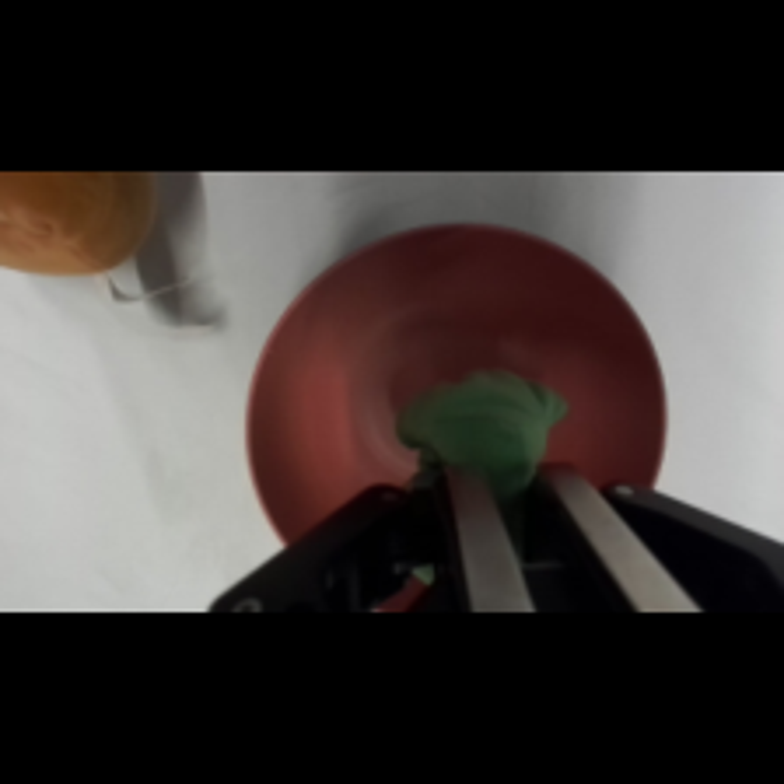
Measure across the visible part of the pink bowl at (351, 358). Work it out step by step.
Real span ≈ 15.9 cm
Edges: (251, 401), (649, 339)
Span in pixels = sqrt((649 - 251)^2 + (401 - 339)^2) = 403 px
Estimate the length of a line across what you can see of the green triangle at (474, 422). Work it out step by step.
Real span ≈ 4.3 cm
Edges: (421, 398), (545, 454)
Span in pixels = sqrt((545 - 421)^2 + (454 - 398)^2) = 136 px
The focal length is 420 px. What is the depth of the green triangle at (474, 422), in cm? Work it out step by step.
Depth = focal length * real span / span in pixels = 420 * 4.3 / 136 = 13.3 cm
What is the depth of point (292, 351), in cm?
17.7
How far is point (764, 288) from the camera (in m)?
0.216
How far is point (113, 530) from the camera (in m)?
0.246
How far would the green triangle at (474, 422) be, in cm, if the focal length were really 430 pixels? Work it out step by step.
Depth = focal length * real span / span in pixels = 430 * 4.3 / 136 = 13.6 cm
